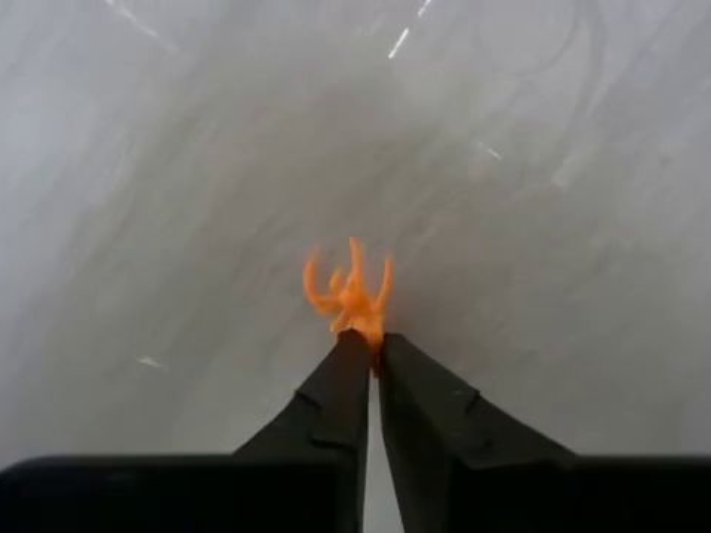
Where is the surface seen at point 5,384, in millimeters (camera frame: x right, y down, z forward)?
(-94, 32, 123)

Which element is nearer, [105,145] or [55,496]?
[55,496]

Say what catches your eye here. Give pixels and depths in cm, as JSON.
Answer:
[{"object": "bright orange spider-like trinket", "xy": [350, 296], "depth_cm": 11.1}]

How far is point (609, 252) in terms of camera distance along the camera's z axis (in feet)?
0.353

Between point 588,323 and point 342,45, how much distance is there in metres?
0.083

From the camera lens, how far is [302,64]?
10.6 centimetres

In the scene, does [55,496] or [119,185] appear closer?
[55,496]

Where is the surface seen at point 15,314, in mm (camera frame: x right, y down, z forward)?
(-89, 13, 120)

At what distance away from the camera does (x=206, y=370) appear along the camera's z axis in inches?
4.65

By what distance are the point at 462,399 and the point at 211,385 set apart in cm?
7.0

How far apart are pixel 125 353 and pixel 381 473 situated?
7.1 cm

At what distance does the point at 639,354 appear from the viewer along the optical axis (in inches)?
4.34

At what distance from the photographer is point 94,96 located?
0.110 metres

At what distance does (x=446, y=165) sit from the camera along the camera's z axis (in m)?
0.107

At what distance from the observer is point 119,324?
4.64 inches

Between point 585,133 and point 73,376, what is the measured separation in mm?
136

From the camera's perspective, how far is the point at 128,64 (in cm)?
10.9
